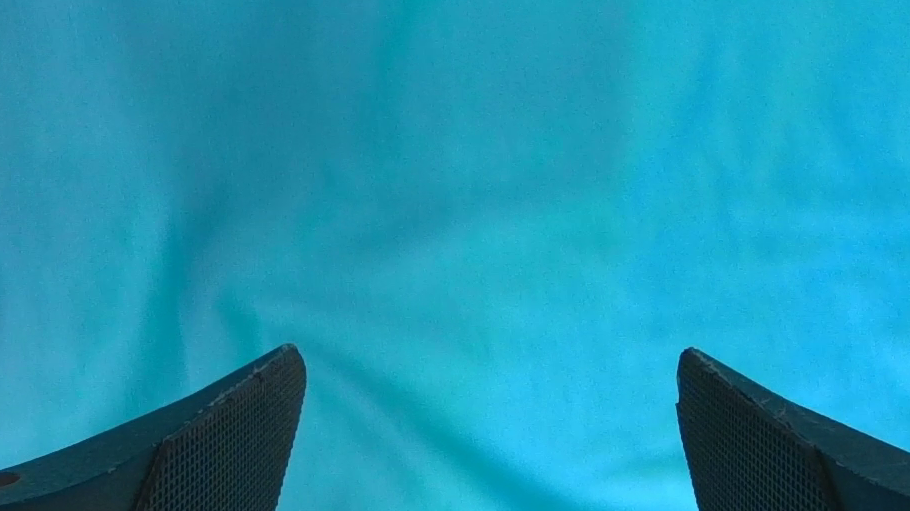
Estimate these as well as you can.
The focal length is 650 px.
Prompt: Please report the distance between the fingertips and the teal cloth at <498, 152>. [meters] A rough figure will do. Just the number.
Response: 0.09

